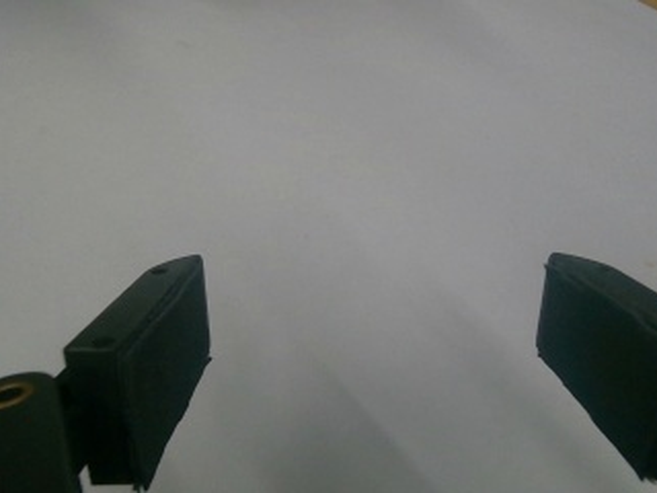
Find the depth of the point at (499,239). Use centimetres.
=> Roughly 18.6 cm from the viewpoint.
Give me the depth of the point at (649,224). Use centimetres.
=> It's about 20.2 cm away.
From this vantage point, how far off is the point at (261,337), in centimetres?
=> 14.7 cm or so.
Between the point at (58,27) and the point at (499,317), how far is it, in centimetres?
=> Around 25.2 cm, point to point.
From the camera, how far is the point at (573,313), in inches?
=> Approximately 3.3 in.
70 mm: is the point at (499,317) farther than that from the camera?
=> Yes
